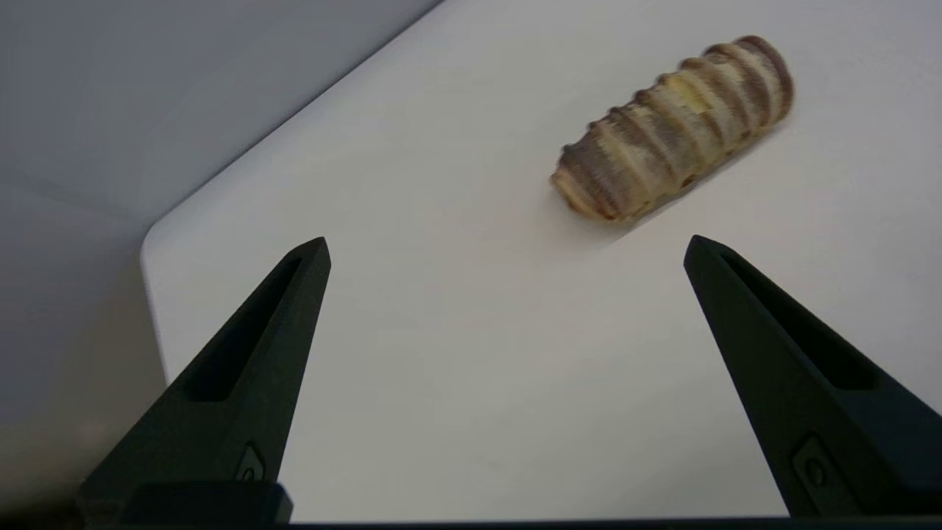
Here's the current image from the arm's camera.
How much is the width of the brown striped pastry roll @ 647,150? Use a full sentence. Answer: The width across the brown striped pastry roll @ 647,150 works out to 2.5 inches.
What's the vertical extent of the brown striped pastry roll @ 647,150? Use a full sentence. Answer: The brown striped pastry roll @ 647,150 rises 1.8 inches from the table.
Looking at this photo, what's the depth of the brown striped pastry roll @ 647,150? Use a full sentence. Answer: The distance between the camera and the brown striped pastry roll @ 647,150 comes out to 11.2 inches.
